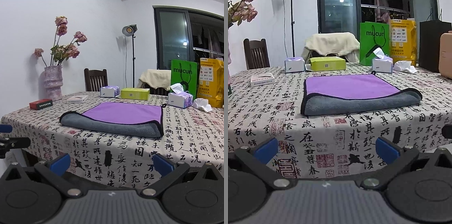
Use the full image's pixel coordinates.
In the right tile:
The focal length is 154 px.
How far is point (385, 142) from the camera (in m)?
0.117
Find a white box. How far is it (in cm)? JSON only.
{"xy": [262, 79], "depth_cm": 55.0}
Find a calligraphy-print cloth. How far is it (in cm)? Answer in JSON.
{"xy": [249, 111], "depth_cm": 33.8}
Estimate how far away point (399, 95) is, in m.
0.361
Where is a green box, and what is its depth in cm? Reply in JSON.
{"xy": [328, 63], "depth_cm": 74.5}
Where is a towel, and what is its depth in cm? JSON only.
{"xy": [354, 92], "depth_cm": 42.7}
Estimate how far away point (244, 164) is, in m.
0.071
